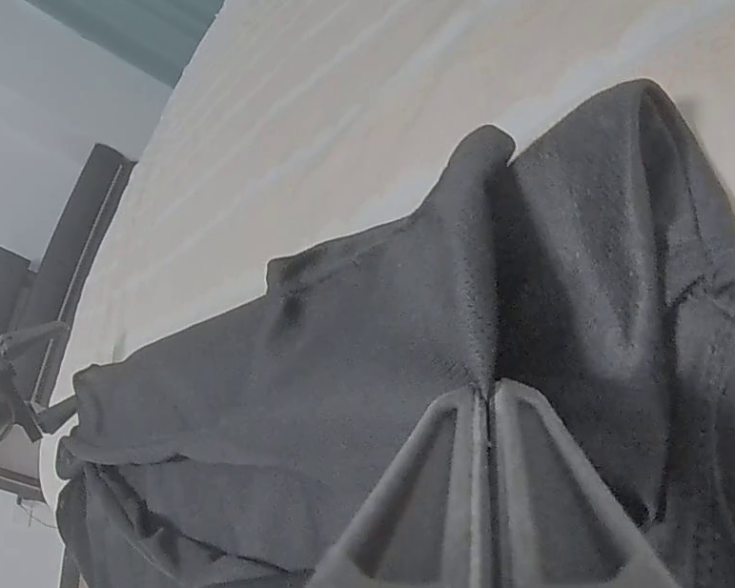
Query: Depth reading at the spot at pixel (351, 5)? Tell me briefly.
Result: Close to 13.7 inches.
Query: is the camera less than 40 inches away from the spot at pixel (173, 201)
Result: Yes
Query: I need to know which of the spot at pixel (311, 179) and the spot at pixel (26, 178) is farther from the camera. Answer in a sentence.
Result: That's the spot at pixel (26, 178).
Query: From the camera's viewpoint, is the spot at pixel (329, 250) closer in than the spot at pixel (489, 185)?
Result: No
